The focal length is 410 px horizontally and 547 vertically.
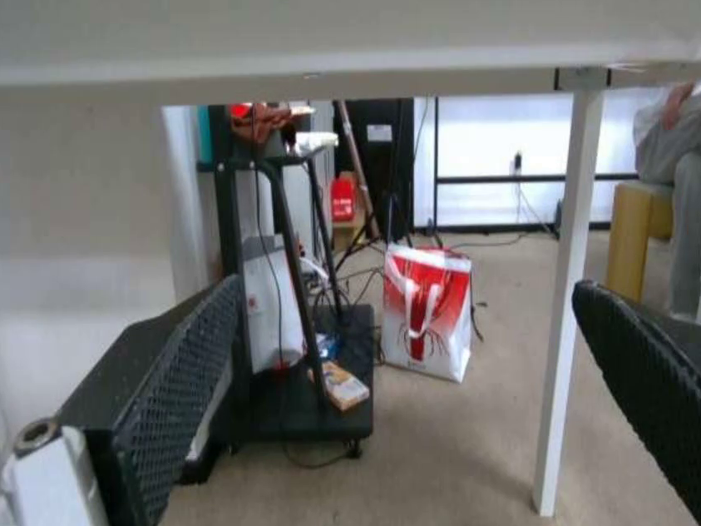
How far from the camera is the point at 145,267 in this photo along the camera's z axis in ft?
2.918

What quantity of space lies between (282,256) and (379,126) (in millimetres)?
1753

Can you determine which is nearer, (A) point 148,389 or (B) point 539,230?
(A) point 148,389

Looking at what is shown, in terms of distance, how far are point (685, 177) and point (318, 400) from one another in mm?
1428

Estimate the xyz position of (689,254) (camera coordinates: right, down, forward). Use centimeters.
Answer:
(125.2, -2.5, 141.1)

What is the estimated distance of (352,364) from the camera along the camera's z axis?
1251mm

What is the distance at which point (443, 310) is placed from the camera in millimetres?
1266

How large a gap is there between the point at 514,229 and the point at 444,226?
0.510 metres

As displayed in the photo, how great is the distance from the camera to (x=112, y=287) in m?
0.903

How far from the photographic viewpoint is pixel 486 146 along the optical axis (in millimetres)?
2809

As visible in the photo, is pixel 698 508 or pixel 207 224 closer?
pixel 698 508

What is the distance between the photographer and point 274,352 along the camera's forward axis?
3.785ft

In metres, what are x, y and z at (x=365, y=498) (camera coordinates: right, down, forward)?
(0.037, 0.407, 0.926)

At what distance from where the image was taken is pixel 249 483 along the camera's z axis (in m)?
0.981

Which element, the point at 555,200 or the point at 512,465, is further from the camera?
the point at 555,200

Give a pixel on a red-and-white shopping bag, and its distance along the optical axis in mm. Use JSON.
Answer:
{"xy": [428, 311], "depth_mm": 1282}

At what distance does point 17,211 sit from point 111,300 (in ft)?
0.745

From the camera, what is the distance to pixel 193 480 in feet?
3.258

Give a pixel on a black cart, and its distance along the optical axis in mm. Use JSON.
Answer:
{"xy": [303, 386], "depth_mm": 1171}
